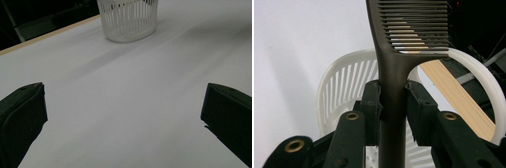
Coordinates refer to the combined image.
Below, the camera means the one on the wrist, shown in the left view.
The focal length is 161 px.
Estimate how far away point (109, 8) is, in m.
0.308
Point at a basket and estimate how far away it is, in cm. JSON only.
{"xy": [129, 18], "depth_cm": 31.3}
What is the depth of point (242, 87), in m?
0.211
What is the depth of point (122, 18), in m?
0.314
